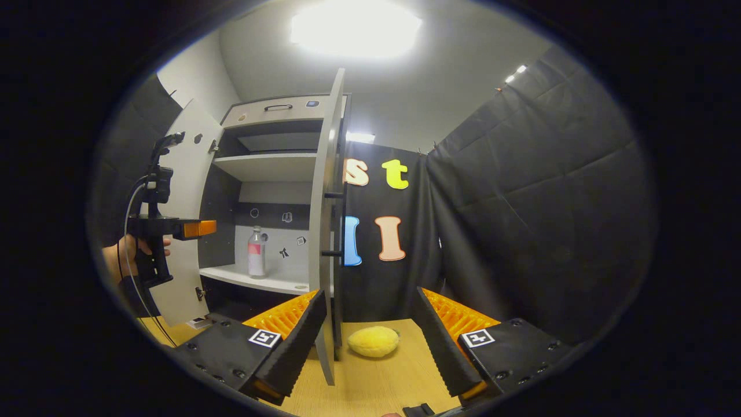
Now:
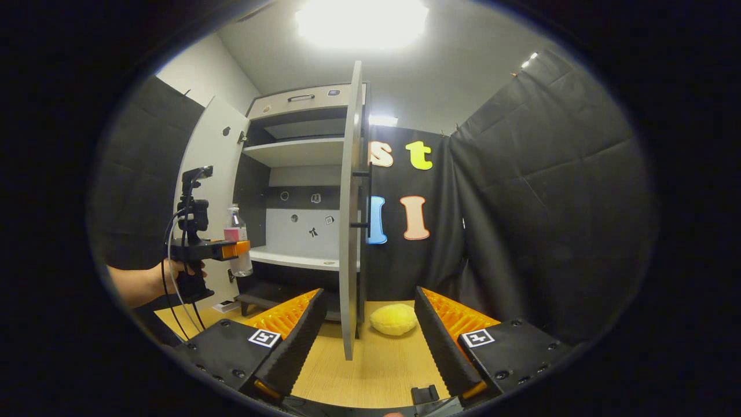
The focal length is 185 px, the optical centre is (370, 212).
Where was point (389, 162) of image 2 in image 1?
[364, 181]
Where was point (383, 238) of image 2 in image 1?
[357, 260]
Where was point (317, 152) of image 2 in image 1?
[290, 168]
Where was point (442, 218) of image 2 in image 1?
[418, 238]
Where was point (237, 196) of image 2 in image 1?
[204, 209]
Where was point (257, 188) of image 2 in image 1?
[227, 203]
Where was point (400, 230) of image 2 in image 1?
[375, 251]
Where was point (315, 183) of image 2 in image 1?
[287, 201]
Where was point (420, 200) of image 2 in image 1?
[396, 220]
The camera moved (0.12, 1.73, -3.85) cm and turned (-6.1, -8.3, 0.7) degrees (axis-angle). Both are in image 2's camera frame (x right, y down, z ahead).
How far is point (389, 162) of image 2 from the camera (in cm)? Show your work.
Match in image 1: (364, 181)
Lens distortion: too large to triangulate
Depth ≈ 114.6 cm
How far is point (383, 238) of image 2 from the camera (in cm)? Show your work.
Match in image 1: (357, 260)
Lens distortion: too large to triangulate
Depth ≈ 103.9 cm
